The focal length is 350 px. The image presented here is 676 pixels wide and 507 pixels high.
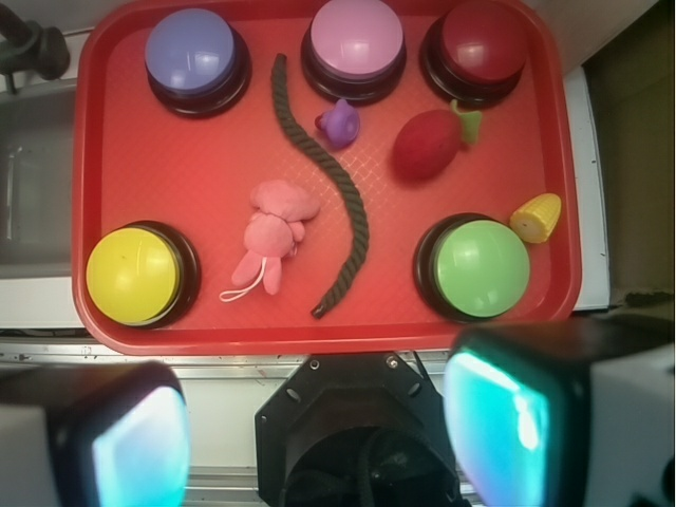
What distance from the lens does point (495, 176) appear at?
0.292m

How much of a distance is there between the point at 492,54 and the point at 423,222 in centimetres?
14.1

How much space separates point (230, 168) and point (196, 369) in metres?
0.165

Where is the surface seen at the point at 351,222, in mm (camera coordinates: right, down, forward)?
(25, -30, 285)

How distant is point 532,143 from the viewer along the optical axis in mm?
295

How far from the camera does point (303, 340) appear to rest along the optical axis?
268 millimetres

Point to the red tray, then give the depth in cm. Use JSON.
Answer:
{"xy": [327, 321], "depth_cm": 28.0}

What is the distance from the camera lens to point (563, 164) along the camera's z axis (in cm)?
28.1

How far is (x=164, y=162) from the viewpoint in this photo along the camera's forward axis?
283mm

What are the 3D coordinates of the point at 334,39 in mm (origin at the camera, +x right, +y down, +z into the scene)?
(10, -167, 259)

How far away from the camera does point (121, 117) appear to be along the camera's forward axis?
284 mm

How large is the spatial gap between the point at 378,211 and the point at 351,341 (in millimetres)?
107

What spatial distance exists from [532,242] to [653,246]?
10.2 centimetres

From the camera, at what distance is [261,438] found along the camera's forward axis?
0.261 metres

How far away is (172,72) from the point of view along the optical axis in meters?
0.254
